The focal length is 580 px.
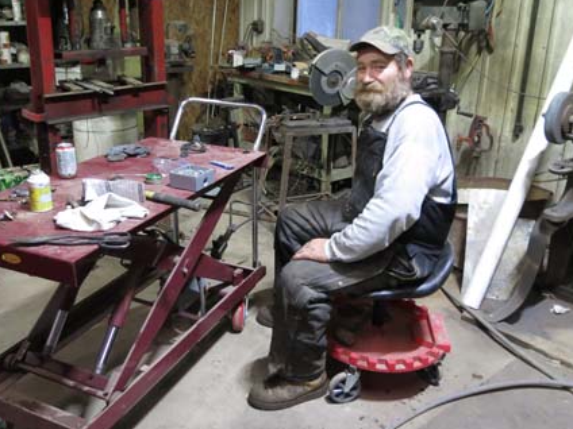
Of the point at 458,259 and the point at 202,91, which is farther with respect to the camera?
the point at 202,91

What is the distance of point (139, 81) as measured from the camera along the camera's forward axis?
3027 mm

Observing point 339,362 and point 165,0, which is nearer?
point 339,362

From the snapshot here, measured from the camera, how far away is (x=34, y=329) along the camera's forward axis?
200 centimetres

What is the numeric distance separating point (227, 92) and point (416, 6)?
233cm

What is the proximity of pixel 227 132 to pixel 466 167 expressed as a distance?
1.73 metres

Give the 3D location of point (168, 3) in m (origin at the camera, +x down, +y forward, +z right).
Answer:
(-1.85, 4.92, -1.04)

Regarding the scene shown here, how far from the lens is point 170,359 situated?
2.02 metres

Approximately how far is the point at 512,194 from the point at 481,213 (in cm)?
20

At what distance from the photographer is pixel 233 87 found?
510 centimetres

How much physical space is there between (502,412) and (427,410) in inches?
10.7

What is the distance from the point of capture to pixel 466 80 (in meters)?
3.75

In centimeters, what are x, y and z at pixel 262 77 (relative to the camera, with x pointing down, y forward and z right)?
(-102, 425, -18)

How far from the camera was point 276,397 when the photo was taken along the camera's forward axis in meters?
2.11

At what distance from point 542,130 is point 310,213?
1255 millimetres

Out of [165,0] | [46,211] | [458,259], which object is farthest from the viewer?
[165,0]

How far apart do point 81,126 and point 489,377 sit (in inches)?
109

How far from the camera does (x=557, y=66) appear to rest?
130 inches

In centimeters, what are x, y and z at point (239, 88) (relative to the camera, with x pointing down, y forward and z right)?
(-107, 482, -40)

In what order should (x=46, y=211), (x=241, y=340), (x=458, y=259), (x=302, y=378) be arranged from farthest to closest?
(x=458, y=259)
(x=241, y=340)
(x=302, y=378)
(x=46, y=211)

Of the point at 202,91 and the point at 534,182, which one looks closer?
the point at 534,182

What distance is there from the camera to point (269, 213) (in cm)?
376

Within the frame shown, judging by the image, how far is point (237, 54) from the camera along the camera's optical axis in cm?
441
